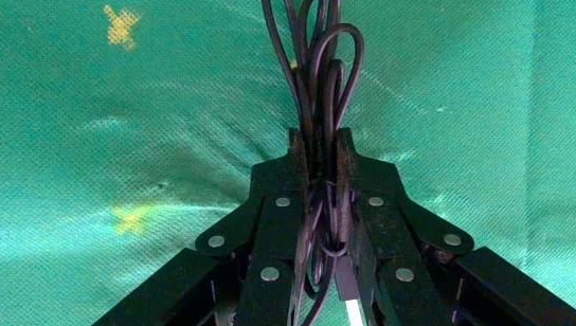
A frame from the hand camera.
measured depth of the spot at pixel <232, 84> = 7 in
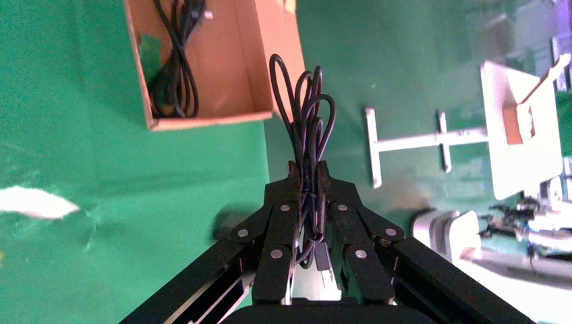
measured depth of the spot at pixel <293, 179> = 5 in
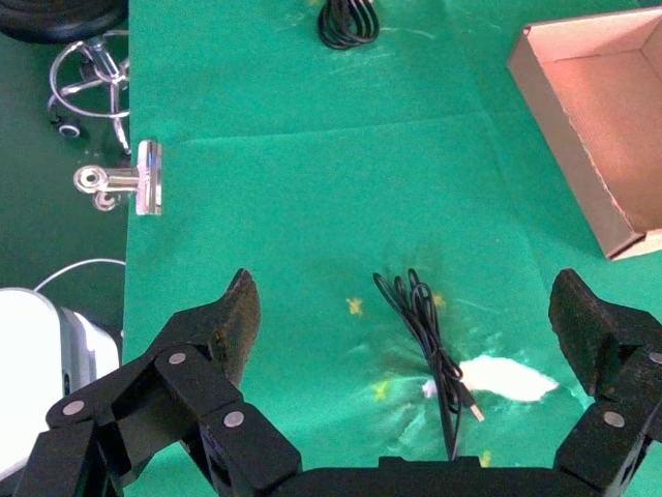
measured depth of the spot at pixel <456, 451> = 12 in
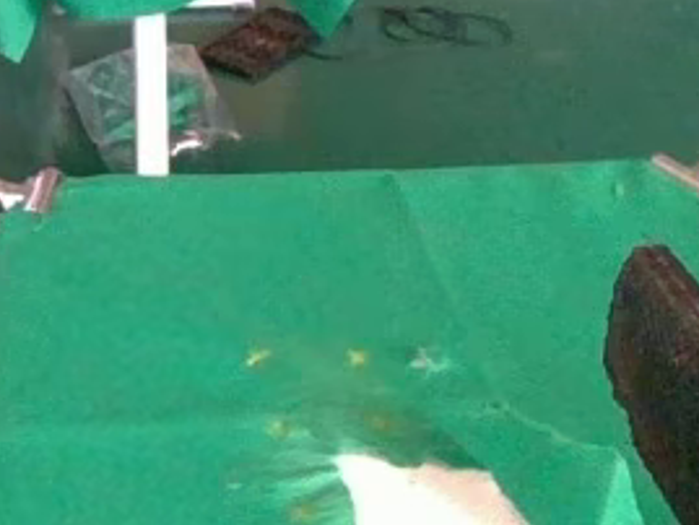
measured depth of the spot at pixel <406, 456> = 28 in
